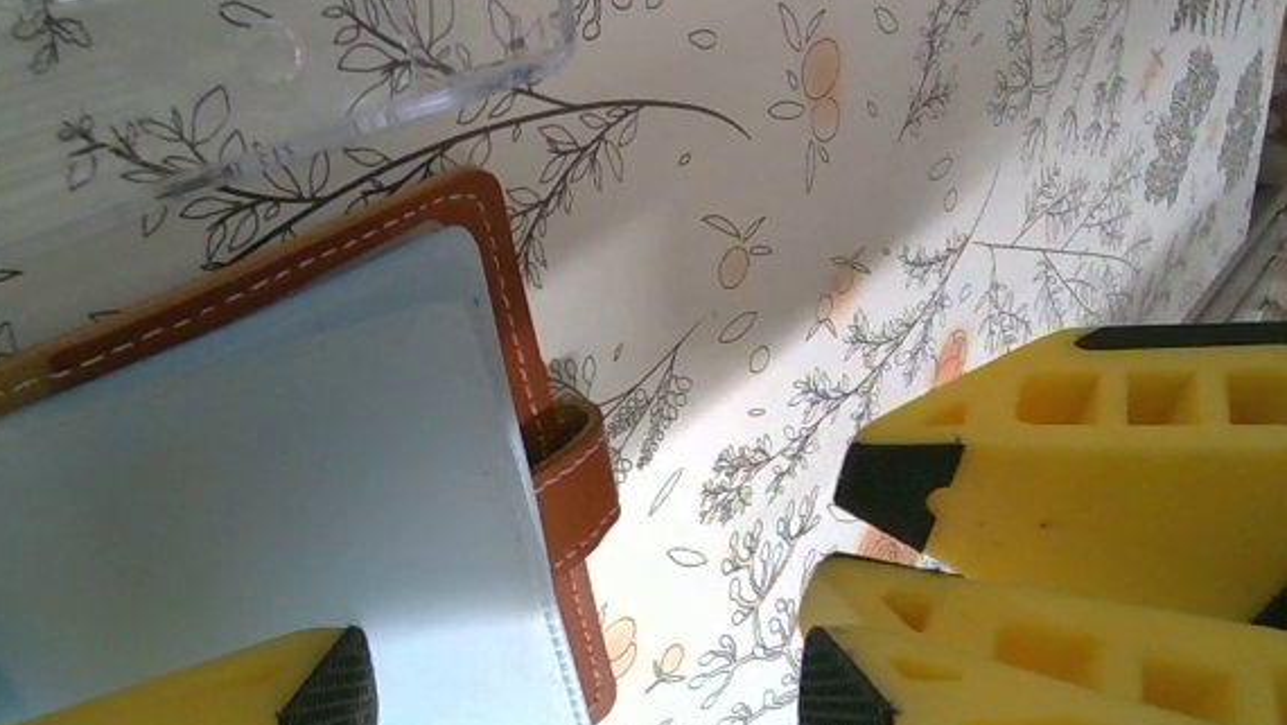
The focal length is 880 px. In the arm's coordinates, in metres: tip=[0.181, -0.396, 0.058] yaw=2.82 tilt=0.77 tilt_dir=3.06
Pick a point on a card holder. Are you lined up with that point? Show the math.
Card holder: pixel (296, 482)
Spot straight below the gripper: (430, 564)
Error right in the image ≈ -0.016 m
Error up in the image ≈ 0.016 m
Image right, in the arm's axes = (cos(yaw), sin(yaw)) = (cos(2.82), sin(2.82)) = (-0.949, 0.316)
Image up, in the arm's axes = (-sin(yaw), cos(yaw)) = (-0.316, -0.949)
Move = error right × image right + error up × image up = -0.016 × (-0.949, 0.316) + 0.016 × (-0.316, -0.949) = (0.010, -0.020) m
Goal = tip + move = (0.181, -0.396) + (0.010, -0.020) = (0.191, -0.416) m
Distance to move = √(0.010² + (-0.020)²) = 0.022 m
Lined up (within 0.02 m)? 0.022 ≥ 0.02, so no
